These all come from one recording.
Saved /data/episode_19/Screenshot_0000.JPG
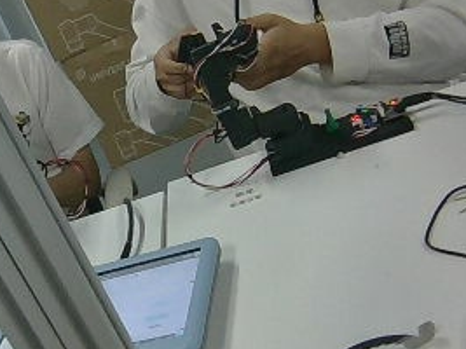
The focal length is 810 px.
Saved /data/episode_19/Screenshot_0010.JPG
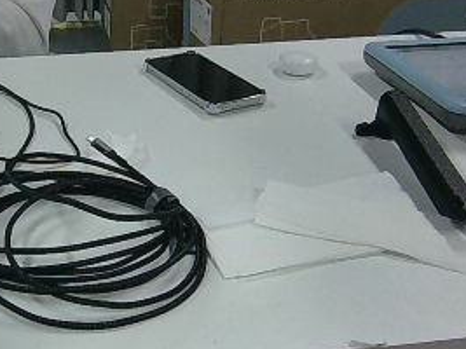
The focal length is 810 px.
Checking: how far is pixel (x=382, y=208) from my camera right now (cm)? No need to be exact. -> Roughly 76 centimeters.
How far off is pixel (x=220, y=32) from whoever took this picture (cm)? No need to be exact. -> Roughly 260 centimeters.
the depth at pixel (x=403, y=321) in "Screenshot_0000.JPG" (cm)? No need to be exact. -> Roughly 82 centimeters.
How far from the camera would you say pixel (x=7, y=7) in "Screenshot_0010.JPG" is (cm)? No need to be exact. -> Roughly 124 centimeters.
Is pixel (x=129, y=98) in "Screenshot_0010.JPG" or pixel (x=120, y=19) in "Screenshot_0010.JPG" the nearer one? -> Pixel (x=129, y=98) in "Screenshot_0010.JPG".
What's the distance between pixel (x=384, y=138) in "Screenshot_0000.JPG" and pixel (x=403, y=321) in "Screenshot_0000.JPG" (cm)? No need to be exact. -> Roughly 36 centimeters.
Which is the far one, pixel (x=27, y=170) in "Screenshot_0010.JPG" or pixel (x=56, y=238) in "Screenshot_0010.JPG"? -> Pixel (x=27, y=170) in "Screenshot_0010.JPG".
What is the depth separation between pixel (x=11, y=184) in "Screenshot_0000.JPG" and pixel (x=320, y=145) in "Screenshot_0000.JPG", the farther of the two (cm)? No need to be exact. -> Roughly 72 centimeters.
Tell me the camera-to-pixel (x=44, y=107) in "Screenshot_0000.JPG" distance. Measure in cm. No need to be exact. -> Roughly 147 centimeters.
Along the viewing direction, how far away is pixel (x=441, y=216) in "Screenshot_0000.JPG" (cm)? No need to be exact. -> Roughly 94 centimeters.
